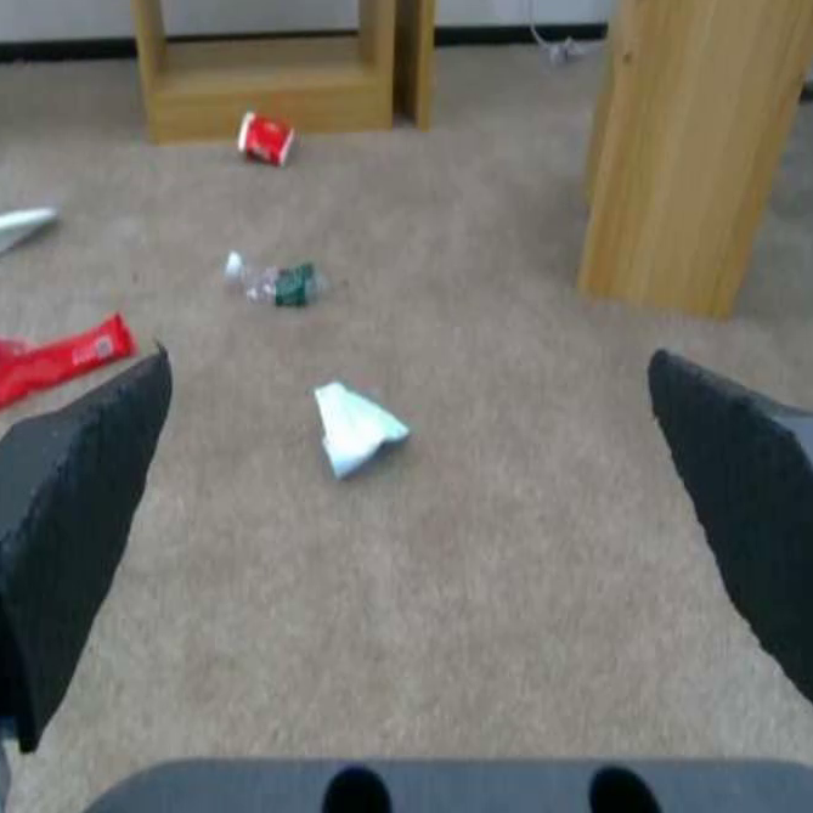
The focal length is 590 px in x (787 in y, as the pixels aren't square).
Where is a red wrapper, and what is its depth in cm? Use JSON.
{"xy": [264, 140], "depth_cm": 129.8}
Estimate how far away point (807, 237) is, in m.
1.132
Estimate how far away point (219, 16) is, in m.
1.871
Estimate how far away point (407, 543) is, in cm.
64.2
